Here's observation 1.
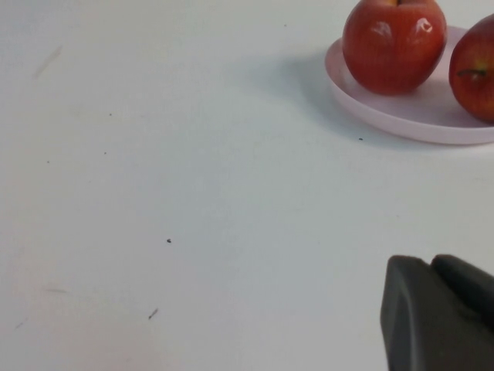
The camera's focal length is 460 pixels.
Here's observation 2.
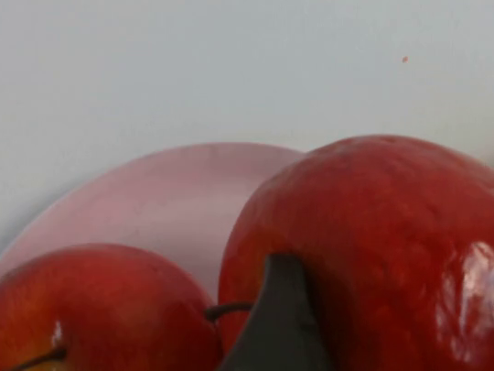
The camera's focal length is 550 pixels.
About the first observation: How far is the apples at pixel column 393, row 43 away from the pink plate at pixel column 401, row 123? 2.4 in.
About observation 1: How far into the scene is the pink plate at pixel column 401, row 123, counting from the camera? 13.3 in.
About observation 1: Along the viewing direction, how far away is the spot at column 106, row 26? 20.9 in.
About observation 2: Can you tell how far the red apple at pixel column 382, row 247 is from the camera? 4.0 in.
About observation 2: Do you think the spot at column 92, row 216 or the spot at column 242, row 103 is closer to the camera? The spot at column 92, row 216.
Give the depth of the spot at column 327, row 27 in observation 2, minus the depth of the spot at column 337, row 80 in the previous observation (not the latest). -4.6 in.
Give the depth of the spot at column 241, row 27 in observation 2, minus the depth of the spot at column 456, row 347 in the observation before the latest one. 8.4 in.
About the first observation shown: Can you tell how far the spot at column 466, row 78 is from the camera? 13.3 in.
